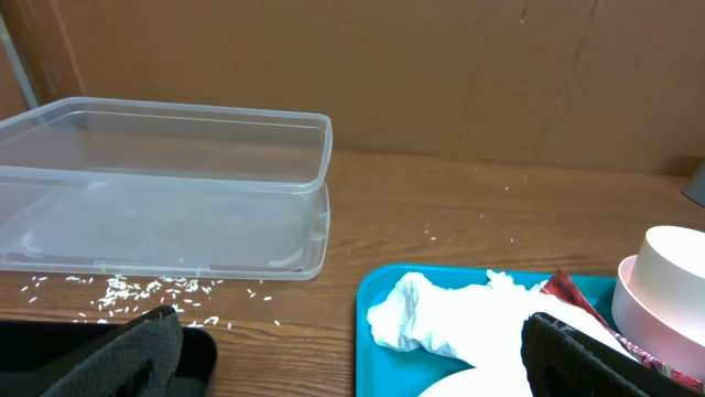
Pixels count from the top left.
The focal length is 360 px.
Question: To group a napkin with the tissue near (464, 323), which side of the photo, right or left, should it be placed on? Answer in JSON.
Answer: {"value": "right"}

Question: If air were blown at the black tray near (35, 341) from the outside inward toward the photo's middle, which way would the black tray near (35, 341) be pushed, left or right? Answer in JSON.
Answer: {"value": "right"}

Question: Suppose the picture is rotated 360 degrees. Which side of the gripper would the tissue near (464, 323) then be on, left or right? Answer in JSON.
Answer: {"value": "right"}

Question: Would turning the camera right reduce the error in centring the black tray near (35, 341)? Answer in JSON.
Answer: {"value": "no"}

